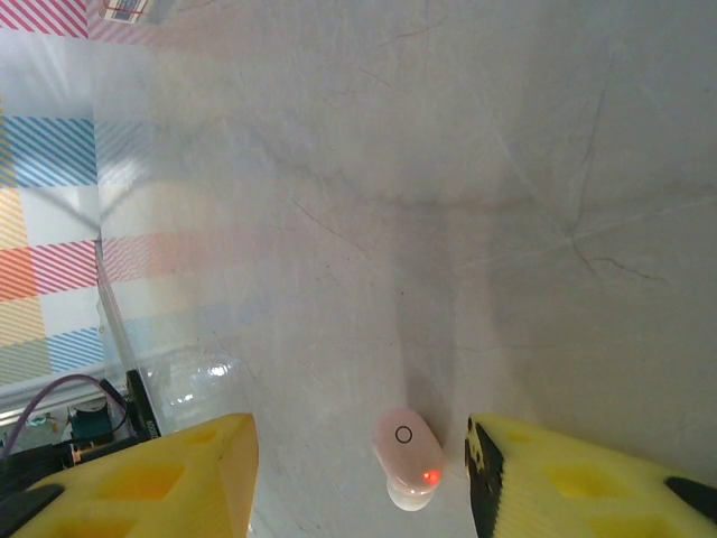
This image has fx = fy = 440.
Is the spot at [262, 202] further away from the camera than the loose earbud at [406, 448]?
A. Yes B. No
A
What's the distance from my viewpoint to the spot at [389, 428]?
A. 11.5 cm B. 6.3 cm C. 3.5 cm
A
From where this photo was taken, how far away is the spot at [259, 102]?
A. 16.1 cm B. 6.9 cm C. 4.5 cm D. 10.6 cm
A
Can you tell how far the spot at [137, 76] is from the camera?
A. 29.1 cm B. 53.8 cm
A
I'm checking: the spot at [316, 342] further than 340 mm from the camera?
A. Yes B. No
B
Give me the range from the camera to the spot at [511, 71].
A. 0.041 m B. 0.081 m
B
